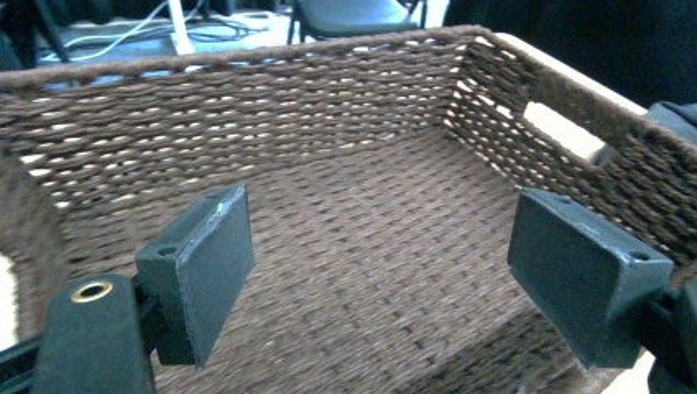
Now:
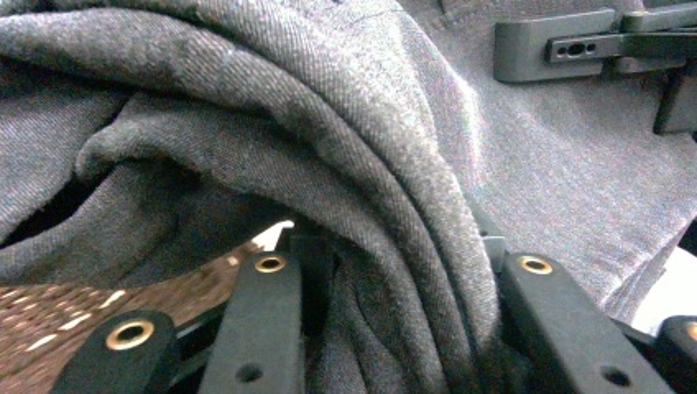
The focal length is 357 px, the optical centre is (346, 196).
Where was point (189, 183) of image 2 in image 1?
out of view
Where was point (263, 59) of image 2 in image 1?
out of view
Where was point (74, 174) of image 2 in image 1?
out of view
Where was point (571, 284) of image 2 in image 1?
out of view
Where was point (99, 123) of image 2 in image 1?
out of view
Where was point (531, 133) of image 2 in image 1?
out of view
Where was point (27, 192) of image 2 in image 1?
out of view
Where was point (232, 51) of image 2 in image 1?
out of view
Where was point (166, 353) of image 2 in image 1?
on the gripper
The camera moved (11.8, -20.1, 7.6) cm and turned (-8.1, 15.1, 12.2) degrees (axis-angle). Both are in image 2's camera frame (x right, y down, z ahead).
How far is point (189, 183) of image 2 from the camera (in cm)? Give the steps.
Same point in image 1: out of view, so can't triangulate
Depth ≈ 8.2 cm
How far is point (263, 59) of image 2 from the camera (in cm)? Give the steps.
Same point in image 1: out of view, so can't triangulate
Depth ≈ 5.9 cm
